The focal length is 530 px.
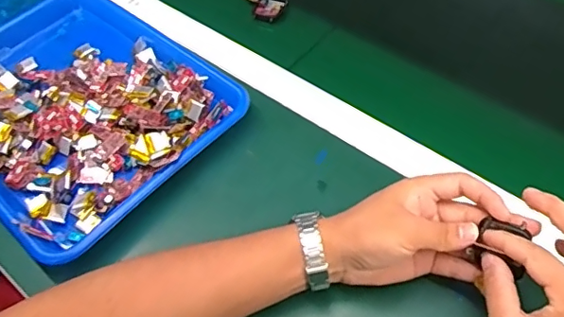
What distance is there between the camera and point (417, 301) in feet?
1.412

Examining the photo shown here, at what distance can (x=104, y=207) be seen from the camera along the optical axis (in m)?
0.499

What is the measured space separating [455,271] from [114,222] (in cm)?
29.0

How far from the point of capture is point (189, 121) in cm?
53.1

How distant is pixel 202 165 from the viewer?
0.510 metres

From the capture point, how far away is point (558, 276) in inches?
13.01

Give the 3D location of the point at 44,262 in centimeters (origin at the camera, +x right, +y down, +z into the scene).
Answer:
(-19.8, 8.6, 45.4)

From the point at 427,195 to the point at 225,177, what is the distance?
0.202m

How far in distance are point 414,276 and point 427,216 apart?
52 mm

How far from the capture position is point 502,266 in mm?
369

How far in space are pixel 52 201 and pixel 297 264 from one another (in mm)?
247

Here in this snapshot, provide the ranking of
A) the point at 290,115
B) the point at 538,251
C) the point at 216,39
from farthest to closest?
the point at 216,39 > the point at 290,115 > the point at 538,251

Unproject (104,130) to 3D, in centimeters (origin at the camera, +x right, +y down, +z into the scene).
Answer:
(-17.7, -2.9, 53.0)

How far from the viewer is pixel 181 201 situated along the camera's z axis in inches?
19.72

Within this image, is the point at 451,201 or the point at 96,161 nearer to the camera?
the point at 451,201

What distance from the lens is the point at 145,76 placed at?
0.566 metres

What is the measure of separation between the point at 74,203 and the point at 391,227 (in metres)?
0.296

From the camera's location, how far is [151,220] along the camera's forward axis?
1.609 ft

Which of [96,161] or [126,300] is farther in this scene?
[96,161]

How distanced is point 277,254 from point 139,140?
0.653ft

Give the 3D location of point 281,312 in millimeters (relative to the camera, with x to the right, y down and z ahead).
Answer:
(0, 123, 434)

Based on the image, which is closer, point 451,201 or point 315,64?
point 451,201

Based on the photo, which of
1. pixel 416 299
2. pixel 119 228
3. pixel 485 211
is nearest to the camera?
pixel 485 211
